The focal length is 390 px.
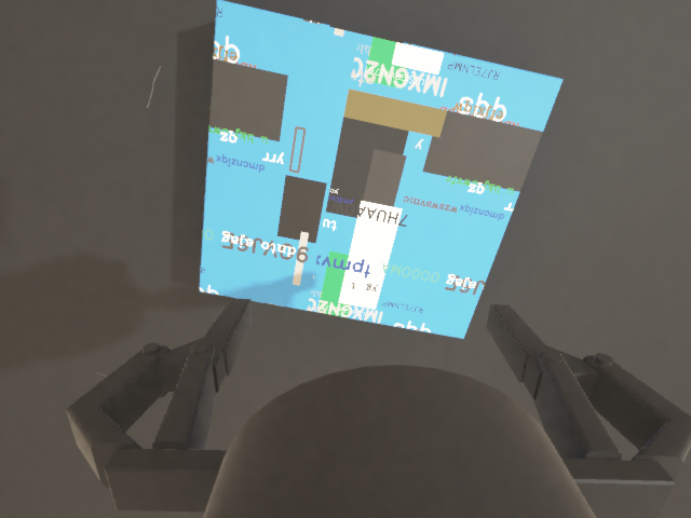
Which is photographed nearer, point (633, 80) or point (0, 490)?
point (633, 80)

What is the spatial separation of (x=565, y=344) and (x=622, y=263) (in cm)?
7.8

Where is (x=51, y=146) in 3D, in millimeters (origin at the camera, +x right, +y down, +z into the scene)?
(-200, -77, 265)

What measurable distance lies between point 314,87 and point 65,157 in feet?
0.610

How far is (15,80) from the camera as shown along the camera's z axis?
249 millimetres

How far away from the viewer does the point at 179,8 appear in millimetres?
233

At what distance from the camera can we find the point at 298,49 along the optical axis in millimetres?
203

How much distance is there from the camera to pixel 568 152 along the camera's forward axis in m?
0.263

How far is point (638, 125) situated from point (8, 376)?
0.531m

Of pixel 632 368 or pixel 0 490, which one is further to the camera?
pixel 0 490

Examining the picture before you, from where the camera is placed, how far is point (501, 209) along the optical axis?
0.775 ft

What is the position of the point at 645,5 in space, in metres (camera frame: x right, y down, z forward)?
(0.176, -0.149, 0.230)

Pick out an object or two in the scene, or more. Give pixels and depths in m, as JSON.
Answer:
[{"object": "box", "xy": [361, 169], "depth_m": 0.228}]

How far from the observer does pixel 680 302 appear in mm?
307

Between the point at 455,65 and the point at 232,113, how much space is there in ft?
0.402

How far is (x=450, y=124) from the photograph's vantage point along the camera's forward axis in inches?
8.56

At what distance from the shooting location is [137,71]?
247 millimetres

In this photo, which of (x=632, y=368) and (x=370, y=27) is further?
(x=632, y=368)
